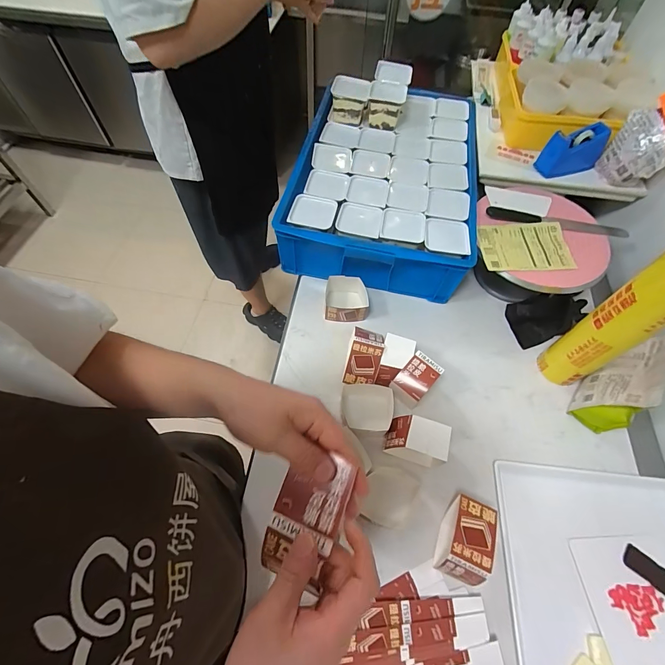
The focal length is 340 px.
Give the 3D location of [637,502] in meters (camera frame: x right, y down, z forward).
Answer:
(0.532, 0.297, 0.593)

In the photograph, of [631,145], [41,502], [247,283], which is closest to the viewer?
[41,502]

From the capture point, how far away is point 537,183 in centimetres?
80.9

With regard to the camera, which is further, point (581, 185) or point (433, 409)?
point (581, 185)

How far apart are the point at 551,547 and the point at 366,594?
0.497 m

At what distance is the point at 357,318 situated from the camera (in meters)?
0.772

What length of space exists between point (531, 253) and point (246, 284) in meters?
0.958

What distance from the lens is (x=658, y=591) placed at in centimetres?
54.0

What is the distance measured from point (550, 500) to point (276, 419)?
22.69 inches

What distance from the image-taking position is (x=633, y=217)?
0.822m

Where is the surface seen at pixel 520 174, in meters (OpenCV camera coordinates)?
(0.454, -0.380, 0.819)

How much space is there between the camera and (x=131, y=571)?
0.266m

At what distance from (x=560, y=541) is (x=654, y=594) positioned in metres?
0.144

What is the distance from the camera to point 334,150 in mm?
844

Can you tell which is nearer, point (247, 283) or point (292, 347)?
point (292, 347)

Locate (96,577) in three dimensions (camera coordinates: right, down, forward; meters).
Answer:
(-0.166, 0.172, 0.238)

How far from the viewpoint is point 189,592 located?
0.312 meters

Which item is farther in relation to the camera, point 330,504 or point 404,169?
point 404,169

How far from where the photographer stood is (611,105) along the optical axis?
2.610 feet

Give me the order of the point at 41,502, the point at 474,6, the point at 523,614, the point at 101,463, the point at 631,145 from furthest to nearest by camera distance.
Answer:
1. the point at 474,6
2. the point at 631,145
3. the point at 523,614
4. the point at 101,463
5. the point at 41,502

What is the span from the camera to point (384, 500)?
0.597 metres

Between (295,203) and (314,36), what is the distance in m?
1.538

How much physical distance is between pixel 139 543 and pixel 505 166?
98.9 centimetres
